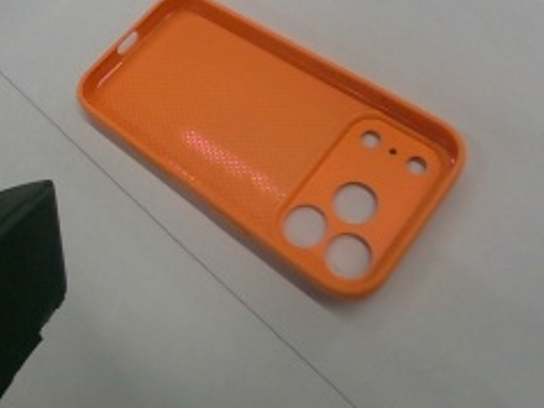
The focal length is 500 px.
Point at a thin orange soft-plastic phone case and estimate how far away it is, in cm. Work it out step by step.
Location: (319, 162)
Opposite edges: (213, 209), (318, 57)
Apparent size = sqrt((318 - 213)**2 + (209 - 57)**2) = 185 px
Actual size ~ 7.7 cm
Distance = focal length * actual size / apparent size = 500 * 7.7 / 185 = 20.8 cm
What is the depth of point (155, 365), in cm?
17.6
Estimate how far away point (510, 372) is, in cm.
16.0
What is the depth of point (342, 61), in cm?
21.8
